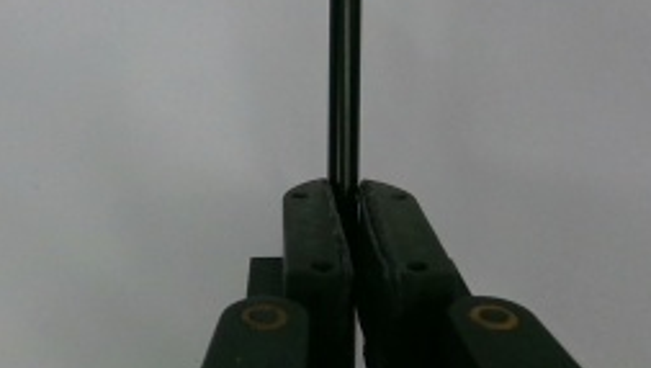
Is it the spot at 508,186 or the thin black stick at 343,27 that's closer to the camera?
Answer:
thin black stick at 343,27
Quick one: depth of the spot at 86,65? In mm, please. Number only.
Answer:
144
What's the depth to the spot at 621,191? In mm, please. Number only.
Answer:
139
